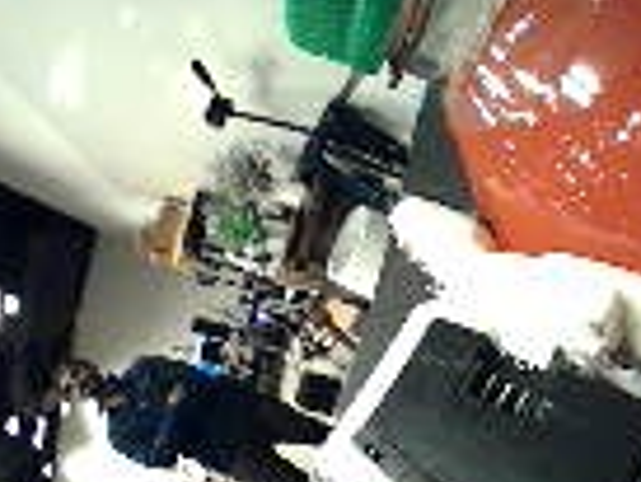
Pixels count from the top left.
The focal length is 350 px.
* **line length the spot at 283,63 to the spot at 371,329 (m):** 0.78
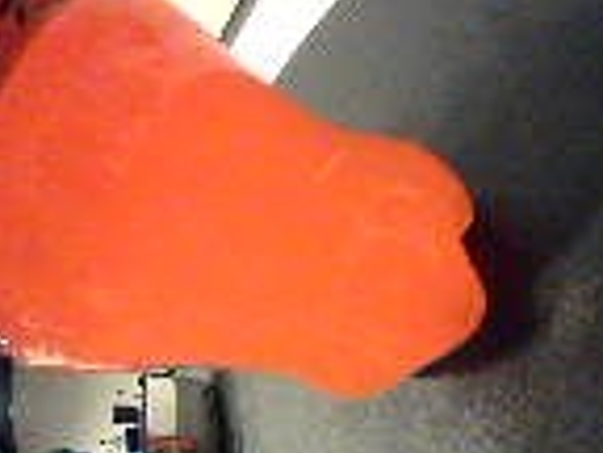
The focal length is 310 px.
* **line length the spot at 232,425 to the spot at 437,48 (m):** 0.32
